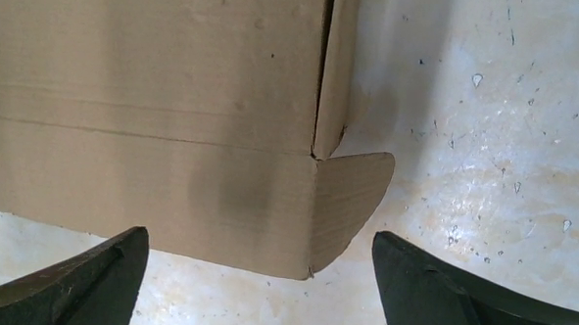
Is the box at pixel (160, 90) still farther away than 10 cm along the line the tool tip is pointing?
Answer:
no
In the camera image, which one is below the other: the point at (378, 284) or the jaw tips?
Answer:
the point at (378, 284)
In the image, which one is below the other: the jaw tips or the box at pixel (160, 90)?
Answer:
the jaw tips
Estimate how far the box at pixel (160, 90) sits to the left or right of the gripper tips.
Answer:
left: 0.040 m
